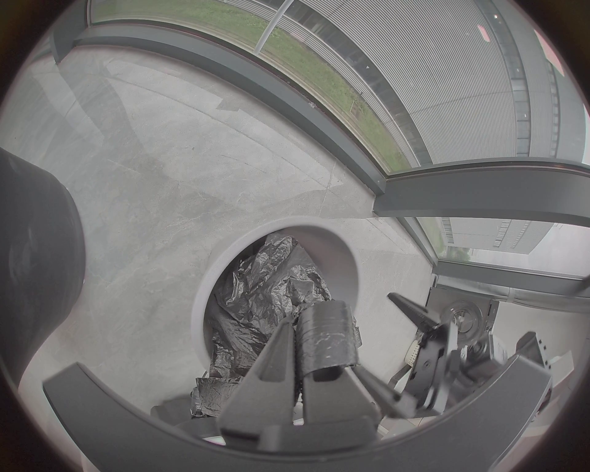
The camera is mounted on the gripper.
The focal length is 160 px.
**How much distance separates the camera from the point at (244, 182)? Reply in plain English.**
Somewhere near 13.7 inches.

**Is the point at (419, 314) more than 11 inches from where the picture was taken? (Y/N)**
N

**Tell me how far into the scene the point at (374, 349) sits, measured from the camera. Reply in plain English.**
31.2 inches, roughly.

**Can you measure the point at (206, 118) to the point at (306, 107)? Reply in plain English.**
It comes to 10.3 inches.

